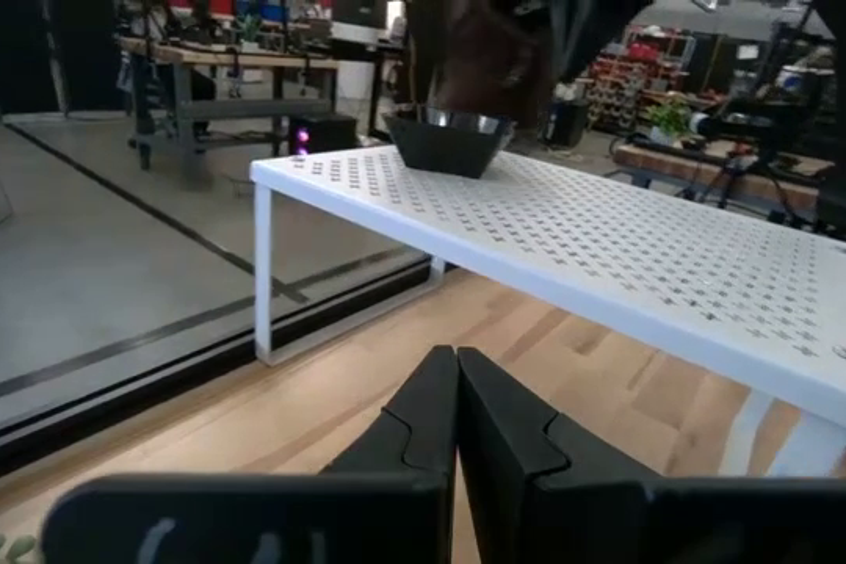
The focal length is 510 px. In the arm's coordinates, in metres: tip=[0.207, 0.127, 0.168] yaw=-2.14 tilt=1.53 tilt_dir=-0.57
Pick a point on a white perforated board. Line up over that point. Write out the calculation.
White perforated board: pixel (730, 289)
Spot straight below the gripper: (446, 453)
Error right in the image: about 0.133 m
Error up in the image: about 0.113 m
Image right, in the arm's axes = (cos(yaw), sin(yaw)) = (cos(-2.14), sin(-2.14)) = (-0.539, -0.842)
Image up, in the arm's axes = (-sin(yaw), cos(yaw)) = (0.842, -0.539)
Move = error right * image right + error up * image up = 0.133 * (-0.539, -0.842) + 0.113 * (0.842, -0.539) = (0.023, -0.173) m
New position = tip + move = (0.207, 0.127) + (0.023, -0.173) = (0.230, -0.046) m
Distance to move = sqrt(0.023^2 + (-0.173)^2) = 0.175 m
Lined up to begin with (within 0.02 m)? 0.175 >= 0.02, so no
